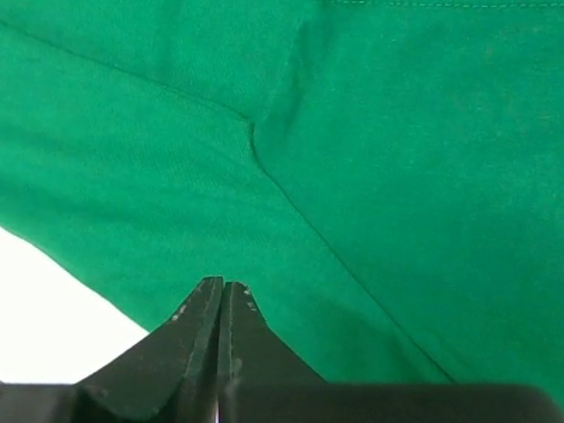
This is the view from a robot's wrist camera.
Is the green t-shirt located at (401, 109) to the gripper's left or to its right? right
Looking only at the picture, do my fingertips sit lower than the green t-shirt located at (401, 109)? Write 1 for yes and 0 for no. 1
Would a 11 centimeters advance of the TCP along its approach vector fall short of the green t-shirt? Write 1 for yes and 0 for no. 0
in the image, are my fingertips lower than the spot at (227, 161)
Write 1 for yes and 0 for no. 1
